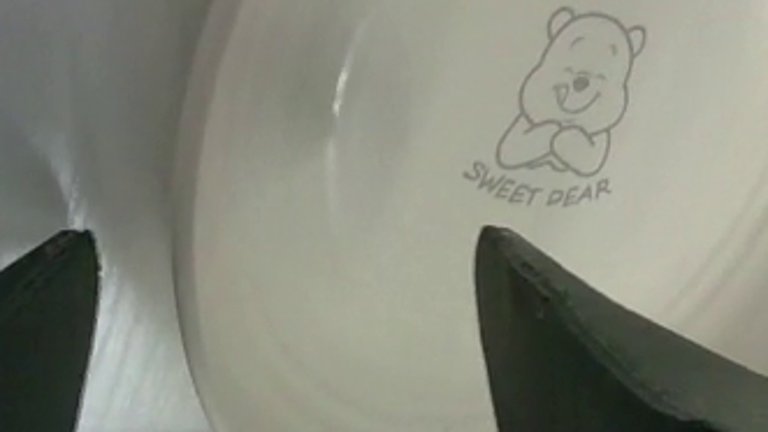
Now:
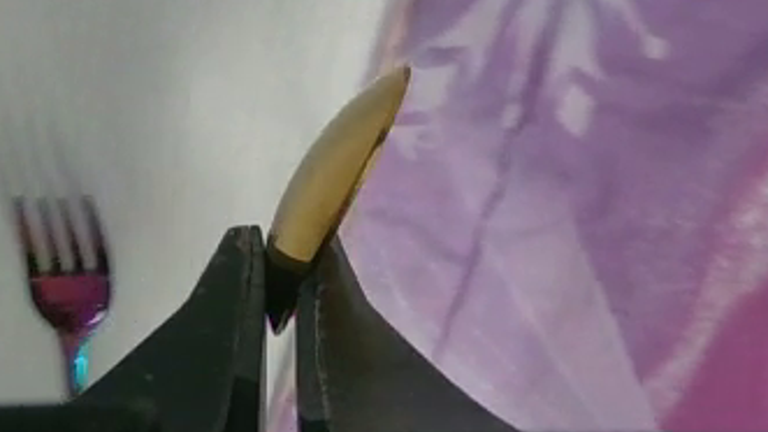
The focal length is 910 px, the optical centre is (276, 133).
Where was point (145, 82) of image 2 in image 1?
out of view
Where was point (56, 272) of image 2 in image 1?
out of view
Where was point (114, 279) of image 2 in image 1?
out of view
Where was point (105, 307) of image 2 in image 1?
out of view
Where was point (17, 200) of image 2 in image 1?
out of view
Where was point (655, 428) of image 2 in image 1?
on the gripper
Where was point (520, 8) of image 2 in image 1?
out of view
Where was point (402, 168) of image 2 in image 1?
out of view
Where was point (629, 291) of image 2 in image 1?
out of view
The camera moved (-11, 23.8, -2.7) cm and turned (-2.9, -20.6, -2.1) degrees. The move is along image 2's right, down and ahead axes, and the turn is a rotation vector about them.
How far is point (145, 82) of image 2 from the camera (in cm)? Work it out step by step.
In image 1: out of view, so can't triangulate
Depth ≈ 25.9 cm
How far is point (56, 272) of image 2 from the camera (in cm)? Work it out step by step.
In image 1: out of view, so can't triangulate
Depth ≈ 28.1 cm
